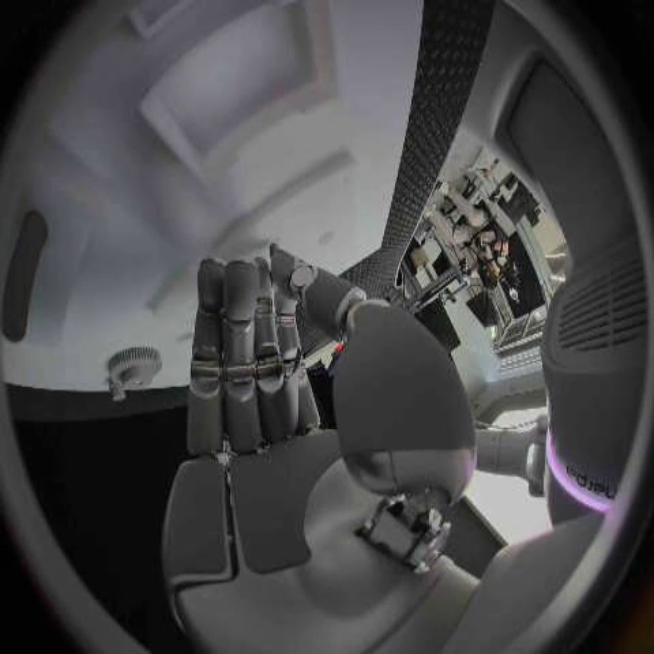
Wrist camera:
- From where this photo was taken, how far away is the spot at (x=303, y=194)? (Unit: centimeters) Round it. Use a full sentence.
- The camera sees the spot at (x=303, y=194) at a depth of 11 cm.
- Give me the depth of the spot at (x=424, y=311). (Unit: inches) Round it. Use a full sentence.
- The camera sees the spot at (x=424, y=311) at a depth of 45 in.
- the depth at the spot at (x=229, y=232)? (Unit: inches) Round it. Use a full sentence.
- The z-distance from the camera to the spot at (x=229, y=232) is 4 in.
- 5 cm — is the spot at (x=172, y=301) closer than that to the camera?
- no
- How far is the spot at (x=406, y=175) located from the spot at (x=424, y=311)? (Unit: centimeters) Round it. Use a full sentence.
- The vector from the spot at (x=406, y=175) to the spot at (x=424, y=311) has a length of 118 cm.
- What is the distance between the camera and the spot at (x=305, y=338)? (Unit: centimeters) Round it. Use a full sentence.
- Seen from the camera, the spot at (x=305, y=338) lies at a depth of 46 cm.
